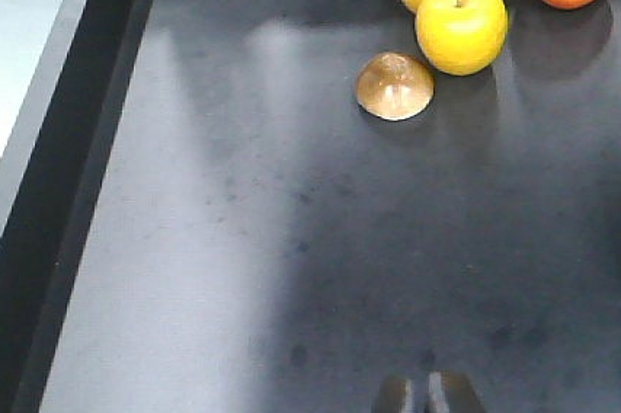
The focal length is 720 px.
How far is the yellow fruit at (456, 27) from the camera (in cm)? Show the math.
Real span ≈ 7.7 cm
Edge pixels: (416, 27), (506, 27)
Apparent span = 506 − 416 = 90 px
Depth = focal length × real span ÷ apparent span = 720 × 7.7 ÷ 90 = 61.6 cm
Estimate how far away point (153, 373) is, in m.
0.505
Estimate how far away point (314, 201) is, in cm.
58.3
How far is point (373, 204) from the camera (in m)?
0.578
